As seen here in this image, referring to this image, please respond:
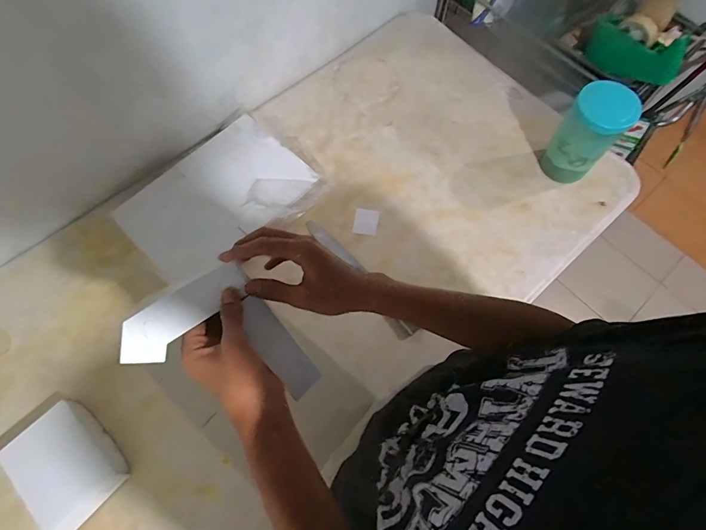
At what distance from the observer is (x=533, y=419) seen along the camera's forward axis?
0.281 meters

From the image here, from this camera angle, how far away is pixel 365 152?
92.2cm

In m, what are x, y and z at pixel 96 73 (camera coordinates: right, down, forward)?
(-0.488, -0.364, 0.767)

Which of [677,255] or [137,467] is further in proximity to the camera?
[677,255]

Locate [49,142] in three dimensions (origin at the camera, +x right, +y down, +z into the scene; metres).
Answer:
(-0.591, -0.238, 0.786)

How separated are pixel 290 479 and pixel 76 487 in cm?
49.1

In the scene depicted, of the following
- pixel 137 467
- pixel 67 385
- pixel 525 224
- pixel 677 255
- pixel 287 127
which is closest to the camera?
pixel 137 467

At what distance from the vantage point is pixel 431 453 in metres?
0.372

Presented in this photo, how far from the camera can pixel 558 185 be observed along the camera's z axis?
883 mm

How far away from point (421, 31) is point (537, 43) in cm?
30.2

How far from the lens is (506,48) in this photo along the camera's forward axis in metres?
1.108

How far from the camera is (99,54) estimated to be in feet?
2.466

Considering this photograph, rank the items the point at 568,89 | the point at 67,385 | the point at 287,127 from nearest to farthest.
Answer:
the point at 67,385 → the point at 287,127 → the point at 568,89

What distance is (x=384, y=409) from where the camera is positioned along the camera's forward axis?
1.823 ft

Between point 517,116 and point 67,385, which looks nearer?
point 67,385

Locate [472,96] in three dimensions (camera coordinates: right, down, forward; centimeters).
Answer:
(28.3, -39.9, 95.4)

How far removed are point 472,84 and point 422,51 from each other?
0.150 metres

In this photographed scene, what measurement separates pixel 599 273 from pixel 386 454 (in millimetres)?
1342

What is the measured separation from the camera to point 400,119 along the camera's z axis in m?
0.953

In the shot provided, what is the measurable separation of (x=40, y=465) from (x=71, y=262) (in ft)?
1.209

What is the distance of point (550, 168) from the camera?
869 millimetres

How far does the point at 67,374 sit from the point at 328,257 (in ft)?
2.019

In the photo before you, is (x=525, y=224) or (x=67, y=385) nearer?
(x=67, y=385)
